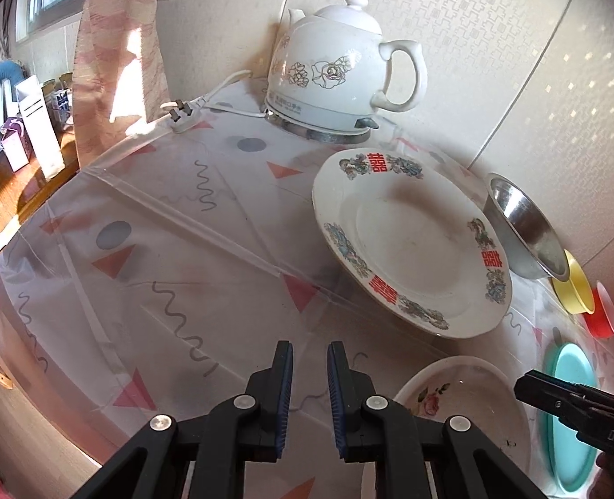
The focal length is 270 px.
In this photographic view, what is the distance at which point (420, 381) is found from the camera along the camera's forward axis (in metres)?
0.136

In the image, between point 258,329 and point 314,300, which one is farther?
point 314,300

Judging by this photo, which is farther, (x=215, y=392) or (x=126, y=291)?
(x=126, y=291)

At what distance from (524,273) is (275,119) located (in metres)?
0.362

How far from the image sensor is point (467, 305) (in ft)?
0.626

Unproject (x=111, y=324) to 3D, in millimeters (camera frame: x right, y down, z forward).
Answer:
(-122, 43, 133)

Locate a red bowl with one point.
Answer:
(605,309)

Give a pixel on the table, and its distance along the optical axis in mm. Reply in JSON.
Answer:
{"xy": [154, 243], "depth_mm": 176}

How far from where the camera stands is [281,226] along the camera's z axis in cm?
21.3

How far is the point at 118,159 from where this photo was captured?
0.728 ft

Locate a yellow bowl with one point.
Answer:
(575, 285)

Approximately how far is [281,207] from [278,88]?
17.0 centimetres

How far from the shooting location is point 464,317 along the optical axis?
0.176 m

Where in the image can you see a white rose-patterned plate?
(465, 412)

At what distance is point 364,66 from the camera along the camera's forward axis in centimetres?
24.4

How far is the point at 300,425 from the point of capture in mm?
128

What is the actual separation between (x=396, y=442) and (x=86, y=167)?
327 millimetres

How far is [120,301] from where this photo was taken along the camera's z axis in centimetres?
14.4

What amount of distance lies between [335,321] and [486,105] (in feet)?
1.361

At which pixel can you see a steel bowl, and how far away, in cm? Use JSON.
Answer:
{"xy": [524, 225], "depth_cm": 32.1}

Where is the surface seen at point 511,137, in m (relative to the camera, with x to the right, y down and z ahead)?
(0.337, -0.198, 0.335)

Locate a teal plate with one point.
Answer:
(573,454)

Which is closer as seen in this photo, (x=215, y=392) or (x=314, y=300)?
(x=215, y=392)
